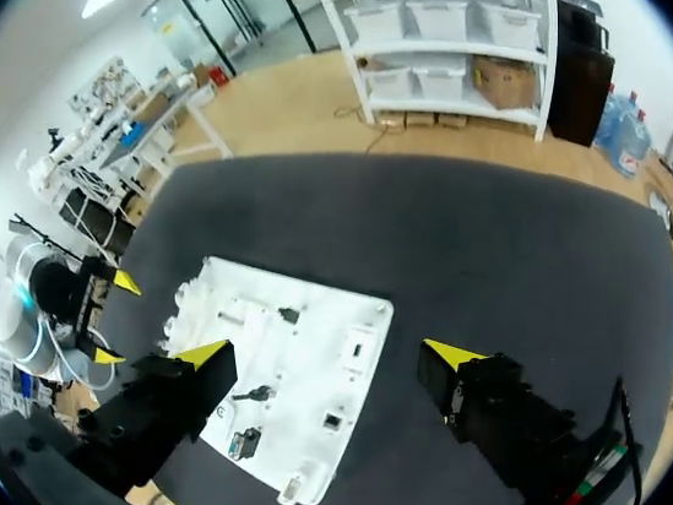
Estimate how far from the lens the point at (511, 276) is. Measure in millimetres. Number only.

235

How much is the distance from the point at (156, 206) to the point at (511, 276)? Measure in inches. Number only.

29.8

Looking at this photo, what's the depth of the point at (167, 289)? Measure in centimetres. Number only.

39.8

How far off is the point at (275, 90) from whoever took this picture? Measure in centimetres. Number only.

219.3

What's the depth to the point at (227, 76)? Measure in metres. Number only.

2.807

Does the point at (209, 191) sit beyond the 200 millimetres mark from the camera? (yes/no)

Yes.

